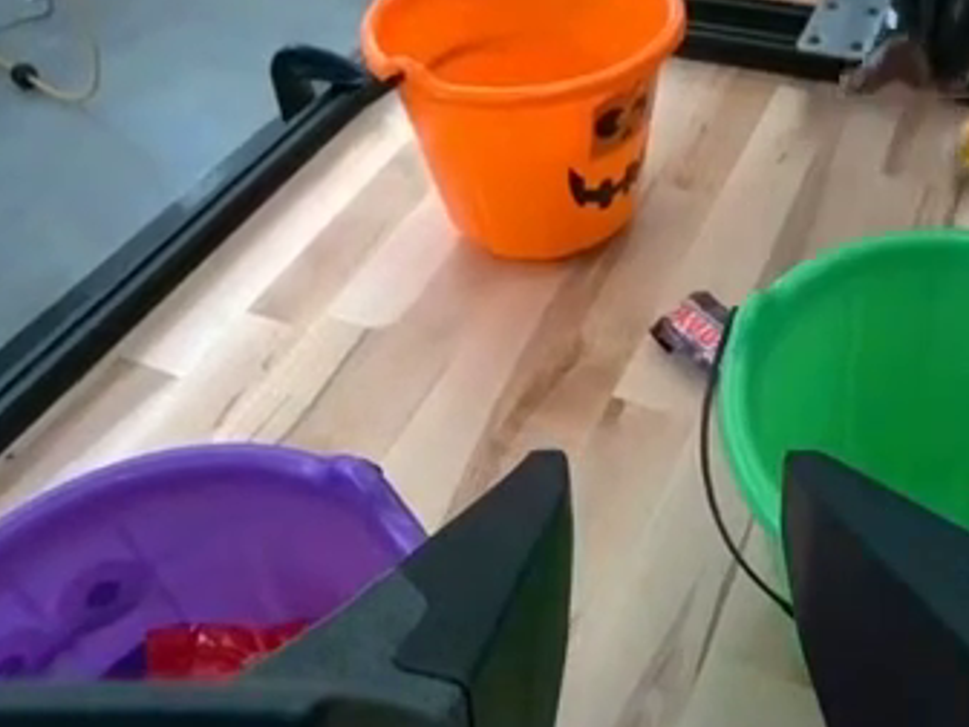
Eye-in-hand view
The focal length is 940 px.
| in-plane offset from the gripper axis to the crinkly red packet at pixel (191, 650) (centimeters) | 15.2 to the left, 16.3 down |
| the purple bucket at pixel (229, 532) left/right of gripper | left |
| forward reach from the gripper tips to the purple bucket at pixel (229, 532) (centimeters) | 16.5 |
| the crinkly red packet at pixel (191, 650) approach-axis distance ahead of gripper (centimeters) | 17.0 |
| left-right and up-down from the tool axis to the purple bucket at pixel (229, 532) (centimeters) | 12.9 to the left, 11.1 down |
